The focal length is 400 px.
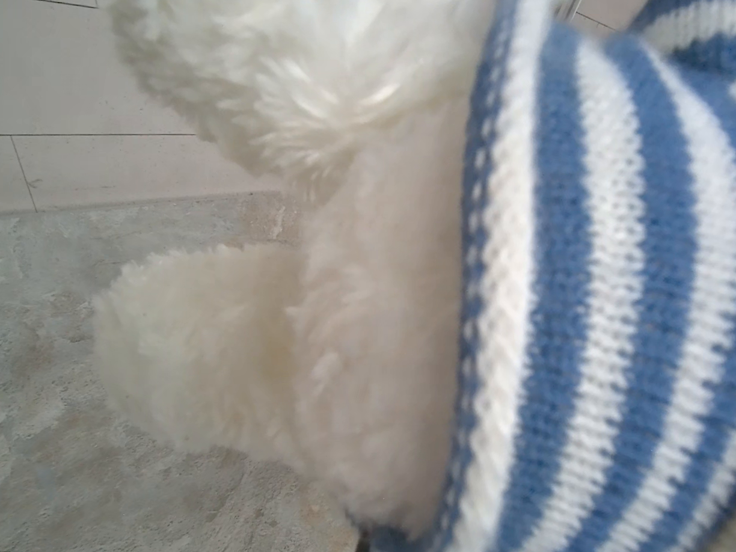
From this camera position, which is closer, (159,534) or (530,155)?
(530,155)

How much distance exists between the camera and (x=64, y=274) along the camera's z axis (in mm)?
432

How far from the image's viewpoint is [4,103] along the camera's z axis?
17.52 inches

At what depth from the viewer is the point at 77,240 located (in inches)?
18.56

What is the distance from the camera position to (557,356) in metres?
0.05

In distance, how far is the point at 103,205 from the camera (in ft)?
1.77

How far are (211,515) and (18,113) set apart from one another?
438mm

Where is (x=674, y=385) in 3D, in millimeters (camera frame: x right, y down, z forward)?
(39, 13, 48)

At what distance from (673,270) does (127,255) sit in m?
0.53

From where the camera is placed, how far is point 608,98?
5.4cm

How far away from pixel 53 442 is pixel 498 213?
0.39 metres

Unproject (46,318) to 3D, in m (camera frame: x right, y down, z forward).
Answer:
(-0.300, 0.039, 0.391)

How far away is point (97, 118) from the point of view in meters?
0.49

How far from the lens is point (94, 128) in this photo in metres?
0.50

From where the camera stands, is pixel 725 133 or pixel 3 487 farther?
pixel 3 487

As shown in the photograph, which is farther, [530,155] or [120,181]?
[120,181]

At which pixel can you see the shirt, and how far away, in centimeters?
[642, 297], 4.8 centimeters

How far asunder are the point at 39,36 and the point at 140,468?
0.40m
